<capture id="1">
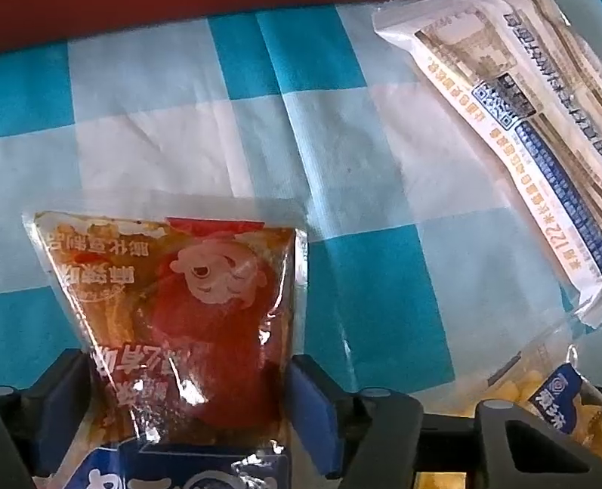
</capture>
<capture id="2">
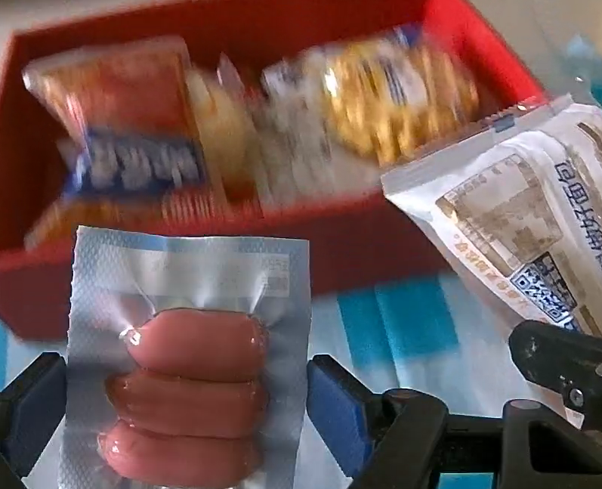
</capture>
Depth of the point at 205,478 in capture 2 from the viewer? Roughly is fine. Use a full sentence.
By my estimate, the point at 205,478 in capture 2 is 13 cm from the camera.

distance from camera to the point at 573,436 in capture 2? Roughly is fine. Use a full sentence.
Measured from the camera, the point at 573,436 in capture 2 is 9 cm away.

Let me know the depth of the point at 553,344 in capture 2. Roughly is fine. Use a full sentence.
The camera sees the point at 553,344 in capture 2 at a depth of 14 cm.

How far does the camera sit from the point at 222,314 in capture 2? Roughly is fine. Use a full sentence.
The distance between the lens and the point at 222,314 in capture 2 is 15 cm.

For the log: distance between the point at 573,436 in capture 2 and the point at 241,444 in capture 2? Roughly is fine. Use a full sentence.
As the crow flies, the point at 573,436 in capture 2 to the point at 241,444 in capture 2 is 9 cm.

